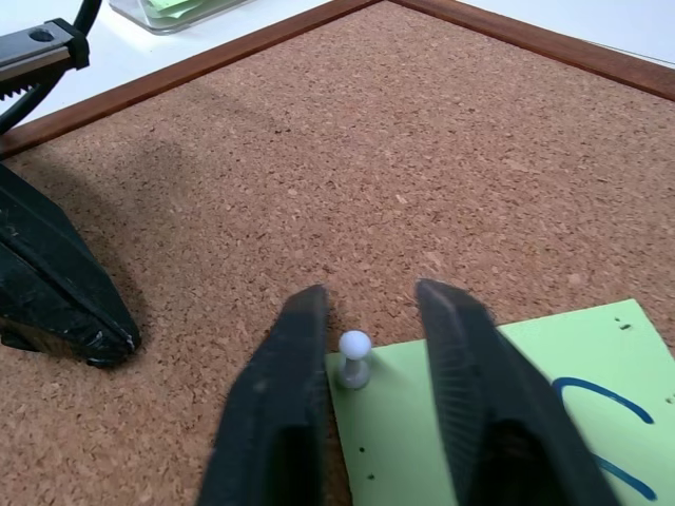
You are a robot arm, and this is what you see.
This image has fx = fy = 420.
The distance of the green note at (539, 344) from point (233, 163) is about 11.4 centimeters.
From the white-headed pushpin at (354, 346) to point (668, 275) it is 8.5 centimeters.
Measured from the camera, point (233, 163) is 15.1 centimeters away.
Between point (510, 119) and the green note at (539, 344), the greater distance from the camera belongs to point (510, 119).
